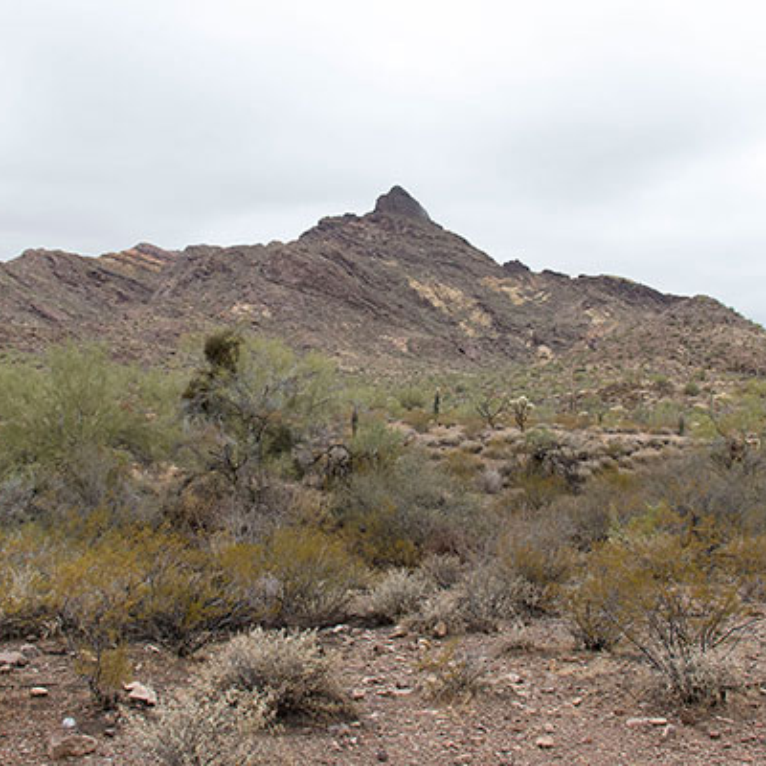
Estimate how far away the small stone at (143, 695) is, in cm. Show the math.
Edge pixels: (123, 689), (157, 700)
Physical size ≈ 29.8 cm
Size in pixels = sqrt((157 - 123)^2 + (700 - 689)^2) = 36 px
Focal length ≈ 690 px
Depth = focal length * physical size / size in pixels = 690 * 29.8 / 36 = 571.2 cm
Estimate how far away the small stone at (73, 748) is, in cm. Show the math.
Edge pixels: (48, 749), (98, 742)
Physical size ≈ 34.9 cm
Size in pixels = sqrt((98 - 48)^2 + (749 - 742)^2) = 50 px
Depth = focal length * physical size / size in pixels = 690 * 34.9 / 50 = 481.6 cm
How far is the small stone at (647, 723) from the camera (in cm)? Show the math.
Edge pixels: (625, 722), (669, 722)
Physical size ≈ 35.2 cm
Size in pixels = 669 - 625 = 44 px
Depth = focal length * physical size / size in pixels = 690 * 35.2 / 44 = 552.0 cm
